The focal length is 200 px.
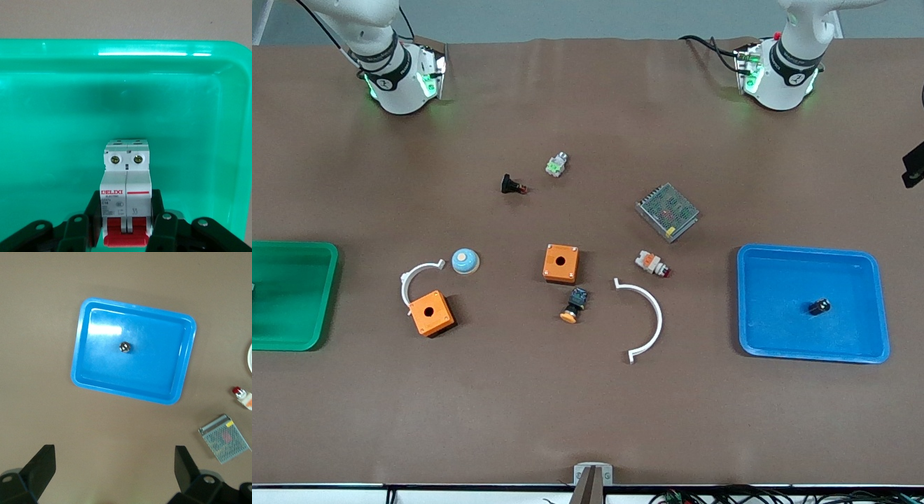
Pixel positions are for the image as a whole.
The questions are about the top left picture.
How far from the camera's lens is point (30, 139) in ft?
0.68

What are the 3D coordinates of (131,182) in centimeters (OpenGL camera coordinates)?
(0.4, -4.1, -14.5)

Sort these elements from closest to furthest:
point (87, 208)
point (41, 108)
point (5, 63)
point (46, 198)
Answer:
point (87, 208), point (5, 63), point (41, 108), point (46, 198)

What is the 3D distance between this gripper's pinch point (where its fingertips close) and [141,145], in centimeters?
4.7

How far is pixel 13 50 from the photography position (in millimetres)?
166

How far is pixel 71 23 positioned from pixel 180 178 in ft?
0.60

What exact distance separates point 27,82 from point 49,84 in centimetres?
2.1

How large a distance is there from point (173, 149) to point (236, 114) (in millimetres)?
67

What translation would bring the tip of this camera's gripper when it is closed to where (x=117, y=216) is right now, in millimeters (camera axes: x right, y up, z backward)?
(-7, -3, 21)

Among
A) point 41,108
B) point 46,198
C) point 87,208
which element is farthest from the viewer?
point 46,198

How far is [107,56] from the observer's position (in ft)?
0.54

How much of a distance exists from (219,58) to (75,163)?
0.546ft

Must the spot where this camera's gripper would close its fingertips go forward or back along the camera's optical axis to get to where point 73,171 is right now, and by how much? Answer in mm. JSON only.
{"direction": "forward", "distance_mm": 49}

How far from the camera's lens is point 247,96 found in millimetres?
164

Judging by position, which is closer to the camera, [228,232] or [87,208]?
[228,232]

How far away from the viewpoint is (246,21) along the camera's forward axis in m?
0.17

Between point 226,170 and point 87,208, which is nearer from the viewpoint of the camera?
point 87,208

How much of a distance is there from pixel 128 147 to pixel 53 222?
13.3cm

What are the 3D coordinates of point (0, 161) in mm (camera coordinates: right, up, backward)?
(-127, -37, -214)

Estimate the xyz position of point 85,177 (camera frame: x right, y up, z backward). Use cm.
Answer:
(-4.1, -5.4, -21.4)

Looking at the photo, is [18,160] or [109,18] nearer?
[109,18]

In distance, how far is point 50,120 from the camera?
20.3cm

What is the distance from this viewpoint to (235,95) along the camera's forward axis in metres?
0.17

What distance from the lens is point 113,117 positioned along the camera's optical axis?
19.9cm

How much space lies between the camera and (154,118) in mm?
197

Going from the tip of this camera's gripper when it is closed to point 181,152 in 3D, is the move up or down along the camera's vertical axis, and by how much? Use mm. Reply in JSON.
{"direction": "up", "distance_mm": 34}

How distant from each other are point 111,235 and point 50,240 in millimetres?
48
